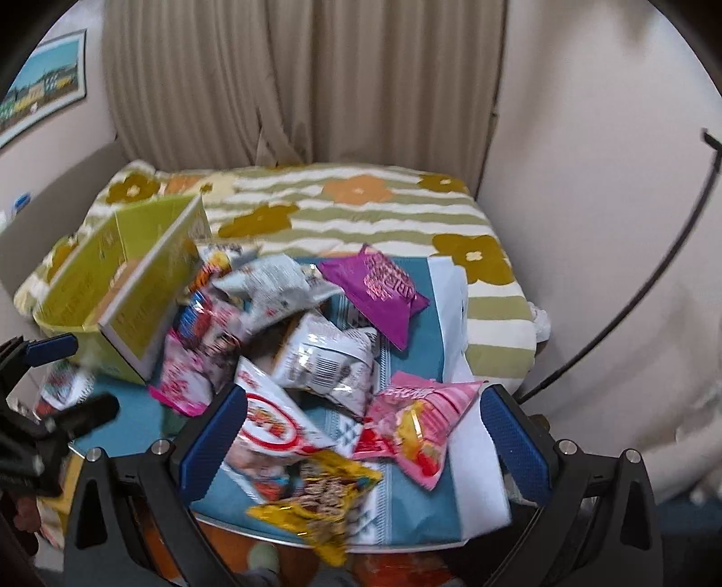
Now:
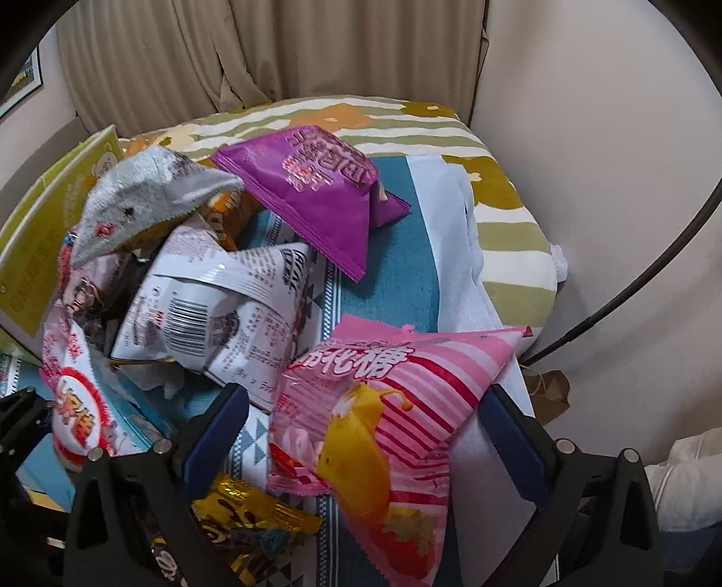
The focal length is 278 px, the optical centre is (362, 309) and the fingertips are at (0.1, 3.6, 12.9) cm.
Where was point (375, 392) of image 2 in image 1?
[420, 403]
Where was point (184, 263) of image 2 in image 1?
[324, 339]
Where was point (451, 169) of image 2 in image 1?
[456, 271]
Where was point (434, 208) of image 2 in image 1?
[444, 303]
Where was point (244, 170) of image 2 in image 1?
[341, 281]
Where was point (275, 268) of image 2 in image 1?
[368, 345]
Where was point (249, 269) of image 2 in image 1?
[359, 346]
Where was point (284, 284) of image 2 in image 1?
[371, 353]
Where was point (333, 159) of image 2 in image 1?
[392, 280]
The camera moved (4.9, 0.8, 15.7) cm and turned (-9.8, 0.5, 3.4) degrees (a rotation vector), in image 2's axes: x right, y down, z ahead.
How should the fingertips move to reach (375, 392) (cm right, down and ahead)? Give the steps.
Match in image 1: (420, 403)
Lens distortion: too large to triangulate
Depth ~ 8.4 cm
Right of the camera = (x - centre x) * depth / focal length = (375 - 362) * 8.4 / 278 = 0.4 cm
Down from the camera = (y - centre y) * depth / focal length = (392 - 309) * 8.4 / 278 = 2.5 cm
Offset = (right, down, depth) - fingertips = (0.4, 2.5, 8.4) - (0.1, 3.6, 12.9) = (0.3, -1.1, -4.5) cm
Between the fingers? no
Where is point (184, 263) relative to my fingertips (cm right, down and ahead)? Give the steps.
Match in image 1: (324, 339)
Lens distortion: too large to triangulate
Depth ~ 12.3 cm
Right of the camera ~ -9.3 cm
Down from the camera ~ -2.4 cm
Offset = (right, down, depth) - fingertips = (-9.3, -2.4, 12.3) - (0.1, 3.6, 12.9) = (-9.4, -6.0, -0.6) cm
Between the fingers? no
